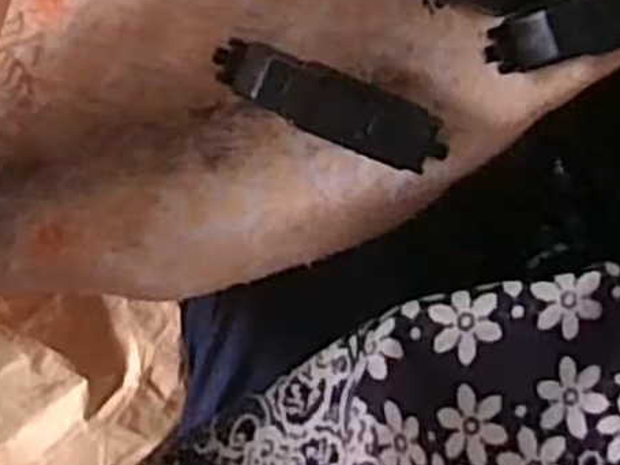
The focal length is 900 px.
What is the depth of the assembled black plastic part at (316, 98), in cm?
29.7
